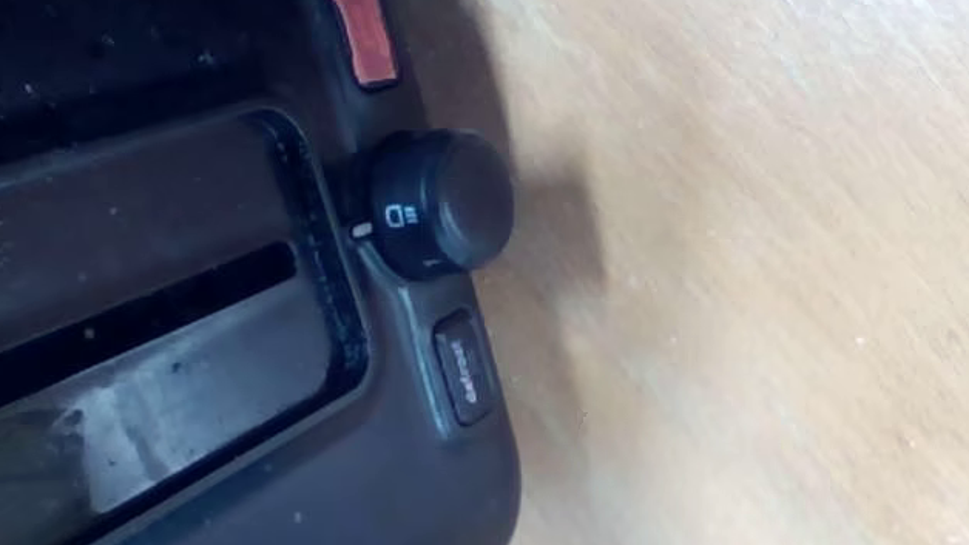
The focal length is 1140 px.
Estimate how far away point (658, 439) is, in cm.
35.0
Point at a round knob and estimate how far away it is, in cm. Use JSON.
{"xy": [442, 187], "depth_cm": 27.3}
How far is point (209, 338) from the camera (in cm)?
24.2
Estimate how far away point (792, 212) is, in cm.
30.3
